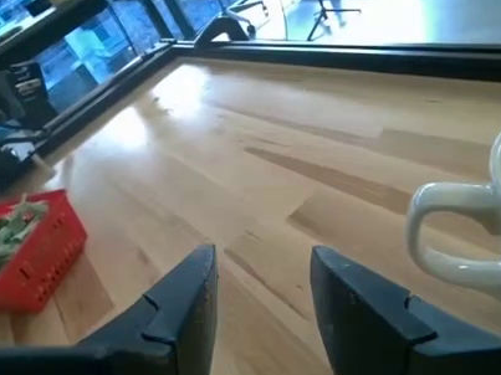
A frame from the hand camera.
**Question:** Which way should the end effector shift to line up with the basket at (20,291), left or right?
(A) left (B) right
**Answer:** A

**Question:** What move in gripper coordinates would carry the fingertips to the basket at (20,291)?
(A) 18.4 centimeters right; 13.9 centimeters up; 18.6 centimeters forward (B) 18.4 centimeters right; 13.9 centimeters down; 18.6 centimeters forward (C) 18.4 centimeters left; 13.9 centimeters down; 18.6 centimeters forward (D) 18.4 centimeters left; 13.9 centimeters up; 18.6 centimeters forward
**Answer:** C

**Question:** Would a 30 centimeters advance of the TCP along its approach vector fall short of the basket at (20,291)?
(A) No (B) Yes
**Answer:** A

